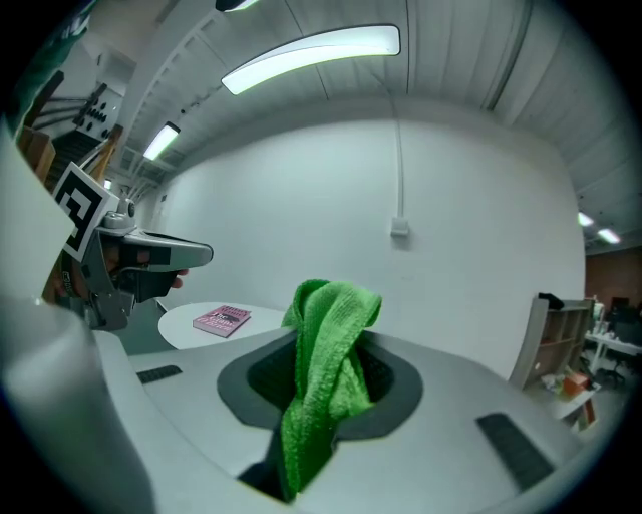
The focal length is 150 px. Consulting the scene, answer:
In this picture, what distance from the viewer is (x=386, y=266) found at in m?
0.726

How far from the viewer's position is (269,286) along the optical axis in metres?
0.940

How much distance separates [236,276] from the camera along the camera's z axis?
104.9 cm

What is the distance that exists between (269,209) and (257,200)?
16.0cm

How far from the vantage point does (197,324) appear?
0.458 meters

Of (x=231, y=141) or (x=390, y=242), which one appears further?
(x=231, y=141)

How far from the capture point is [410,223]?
2.314 feet

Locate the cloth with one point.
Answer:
(326,371)

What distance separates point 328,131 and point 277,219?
75.3 cm

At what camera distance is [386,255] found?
28.78 inches

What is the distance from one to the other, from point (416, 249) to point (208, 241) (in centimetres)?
162.8

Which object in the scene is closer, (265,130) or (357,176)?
(357,176)

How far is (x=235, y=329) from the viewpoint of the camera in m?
0.521

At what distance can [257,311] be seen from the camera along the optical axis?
0.768m

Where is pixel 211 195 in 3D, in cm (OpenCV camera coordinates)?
(-113.8, -62.6, 129.6)

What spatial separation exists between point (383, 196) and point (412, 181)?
193mm

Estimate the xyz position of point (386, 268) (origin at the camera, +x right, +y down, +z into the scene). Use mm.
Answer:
(325, 63, 725)

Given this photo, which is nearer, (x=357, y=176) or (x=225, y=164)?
(x=357, y=176)
